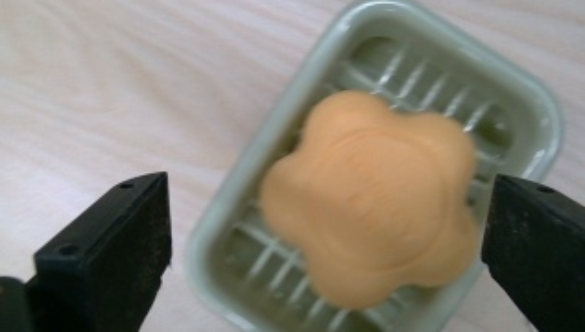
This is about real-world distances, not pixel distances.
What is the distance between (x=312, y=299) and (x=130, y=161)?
9.5 cm

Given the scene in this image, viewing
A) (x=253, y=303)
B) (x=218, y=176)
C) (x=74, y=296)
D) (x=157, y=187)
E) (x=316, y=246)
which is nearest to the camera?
(x=74, y=296)

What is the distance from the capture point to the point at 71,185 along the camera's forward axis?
0.171 metres

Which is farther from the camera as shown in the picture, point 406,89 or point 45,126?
point 45,126

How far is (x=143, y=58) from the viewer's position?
6.68 inches

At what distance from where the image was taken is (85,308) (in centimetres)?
6.3

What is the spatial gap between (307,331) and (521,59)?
13.3 cm

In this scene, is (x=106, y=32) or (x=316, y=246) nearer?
(x=316, y=246)

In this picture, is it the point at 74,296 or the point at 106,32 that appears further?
the point at 106,32

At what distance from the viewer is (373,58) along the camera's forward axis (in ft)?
0.479

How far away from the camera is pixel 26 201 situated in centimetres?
17.2

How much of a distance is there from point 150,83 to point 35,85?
0.052 metres

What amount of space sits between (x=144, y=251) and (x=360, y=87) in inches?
3.86

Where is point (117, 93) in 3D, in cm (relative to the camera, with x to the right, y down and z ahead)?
(-7.5, -3.1, 17.0)

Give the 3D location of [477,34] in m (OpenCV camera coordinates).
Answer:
(0.074, -0.053, 0.161)

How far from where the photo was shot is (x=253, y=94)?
0.166 metres

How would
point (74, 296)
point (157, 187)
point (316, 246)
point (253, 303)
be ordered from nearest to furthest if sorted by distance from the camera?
point (74, 296) → point (157, 187) → point (316, 246) → point (253, 303)

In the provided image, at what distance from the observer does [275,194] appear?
12.1 centimetres

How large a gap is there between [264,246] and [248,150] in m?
0.039

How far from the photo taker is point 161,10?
0.556ft

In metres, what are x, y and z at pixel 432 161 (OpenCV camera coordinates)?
(0.039, -0.001, 0.111)

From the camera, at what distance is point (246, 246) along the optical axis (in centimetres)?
15.5

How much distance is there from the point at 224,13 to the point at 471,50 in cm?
9.8
